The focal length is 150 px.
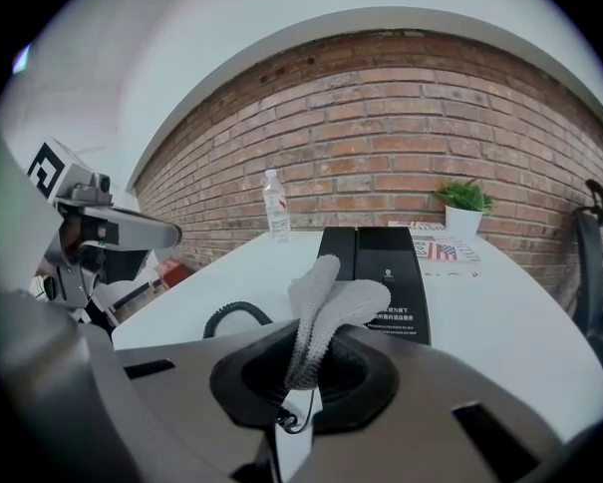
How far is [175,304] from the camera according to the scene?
239 millimetres

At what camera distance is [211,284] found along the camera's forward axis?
0.981 feet

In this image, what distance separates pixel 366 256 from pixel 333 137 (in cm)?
43.3

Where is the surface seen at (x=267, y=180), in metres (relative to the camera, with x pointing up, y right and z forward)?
(0.187, -0.104, 0.438)

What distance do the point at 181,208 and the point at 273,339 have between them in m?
1.228

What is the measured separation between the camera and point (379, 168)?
1.315 feet

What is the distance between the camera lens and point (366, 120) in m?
0.362

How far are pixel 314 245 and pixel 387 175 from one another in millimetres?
311

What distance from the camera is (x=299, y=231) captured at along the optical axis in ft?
1.944

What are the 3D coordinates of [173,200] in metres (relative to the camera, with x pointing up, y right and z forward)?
(0.316, -0.963, 0.934)

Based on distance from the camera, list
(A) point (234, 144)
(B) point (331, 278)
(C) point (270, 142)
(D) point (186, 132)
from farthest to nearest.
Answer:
(D) point (186, 132) → (A) point (234, 144) → (C) point (270, 142) → (B) point (331, 278)

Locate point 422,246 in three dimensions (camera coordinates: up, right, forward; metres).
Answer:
(-0.010, 0.243, 0.252)

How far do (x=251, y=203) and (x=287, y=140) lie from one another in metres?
0.300

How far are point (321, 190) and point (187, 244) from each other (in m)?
1.135

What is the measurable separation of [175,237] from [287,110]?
1.819 feet

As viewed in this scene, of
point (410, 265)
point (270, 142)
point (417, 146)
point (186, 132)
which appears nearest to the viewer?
point (410, 265)

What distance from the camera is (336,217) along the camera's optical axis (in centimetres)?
51.2

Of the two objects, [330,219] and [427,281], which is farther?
[330,219]

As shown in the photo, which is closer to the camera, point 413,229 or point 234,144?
point 413,229

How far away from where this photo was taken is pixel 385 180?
40.5 centimetres

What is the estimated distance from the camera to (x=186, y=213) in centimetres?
90.3

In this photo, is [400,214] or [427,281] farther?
[400,214]

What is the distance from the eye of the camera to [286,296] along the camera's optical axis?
241 mm
